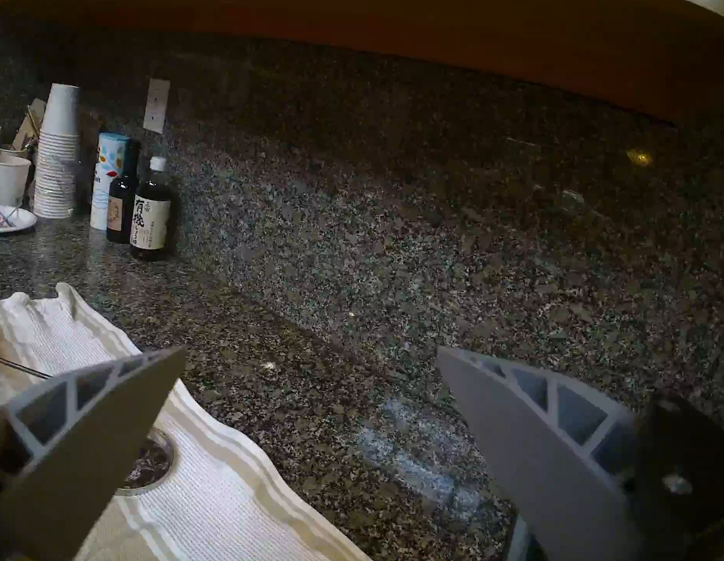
The distance from the camera to the spot at [190, 259] is 0.740 meters.
The depth of the spot at [63, 115] is 0.654 meters.
Between the spot at [62, 486] and the spot at [340, 455], the lens is nearest to the spot at [62, 486].
The distance from the camera to the spot at [42, 302] comes out to 0.456 meters.
